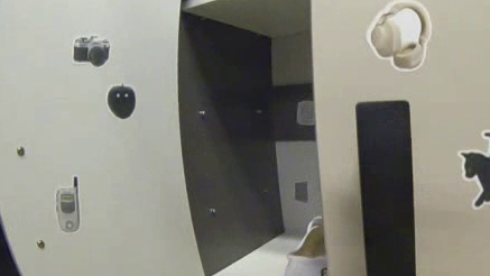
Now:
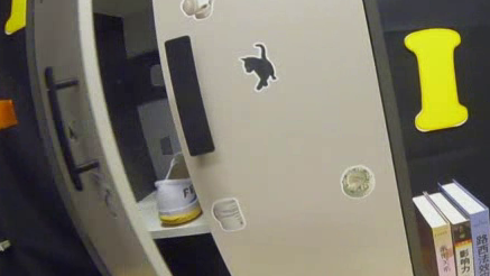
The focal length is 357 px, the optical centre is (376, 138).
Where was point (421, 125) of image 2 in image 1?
out of view
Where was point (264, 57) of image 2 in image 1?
out of view
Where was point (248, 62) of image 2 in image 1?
[470, 160]
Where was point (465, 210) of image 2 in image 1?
out of view
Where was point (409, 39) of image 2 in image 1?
out of view
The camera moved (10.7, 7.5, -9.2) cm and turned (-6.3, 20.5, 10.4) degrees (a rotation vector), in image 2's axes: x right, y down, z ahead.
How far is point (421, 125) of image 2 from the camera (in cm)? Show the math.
Same point in image 1: out of view, so can't triangulate
Depth by eye ≈ 93.3 cm
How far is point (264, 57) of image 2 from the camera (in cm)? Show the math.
Same point in image 1: out of view, so can't triangulate
Depth by eye ≈ 36.8 cm
